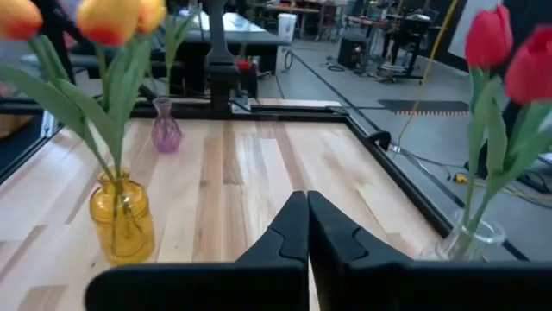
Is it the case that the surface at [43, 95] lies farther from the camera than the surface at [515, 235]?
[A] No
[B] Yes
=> [A] No
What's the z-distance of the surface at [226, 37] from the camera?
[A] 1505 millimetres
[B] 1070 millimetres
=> [B] 1070 millimetres
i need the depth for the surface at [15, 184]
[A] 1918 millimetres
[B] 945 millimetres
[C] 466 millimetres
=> [C] 466 millimetres
